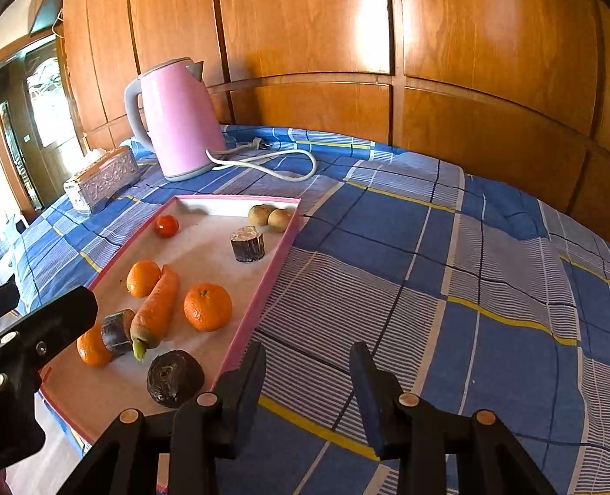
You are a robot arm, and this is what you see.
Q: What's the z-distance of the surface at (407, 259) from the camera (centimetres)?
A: Estimated at 26.5 centimetres.
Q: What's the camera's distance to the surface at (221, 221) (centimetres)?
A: 32.8 centimetres.
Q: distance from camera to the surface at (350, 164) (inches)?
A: Somewhere near 16.9 inches.
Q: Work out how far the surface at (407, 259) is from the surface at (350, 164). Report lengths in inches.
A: It comes to 8.9 inches.
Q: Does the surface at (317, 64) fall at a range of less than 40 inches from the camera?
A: yes
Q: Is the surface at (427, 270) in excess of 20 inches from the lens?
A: no
